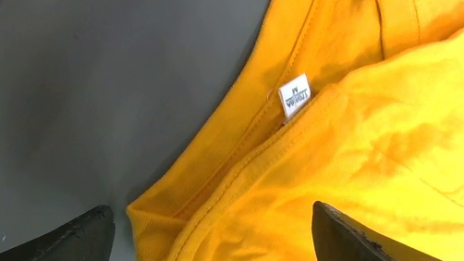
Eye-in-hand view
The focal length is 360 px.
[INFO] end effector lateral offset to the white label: 3.7 cm to the right
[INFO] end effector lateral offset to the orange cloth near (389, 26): 8.3 cm to the right
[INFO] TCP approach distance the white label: 4.7 cm
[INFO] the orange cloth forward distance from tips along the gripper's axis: 7.7 cm
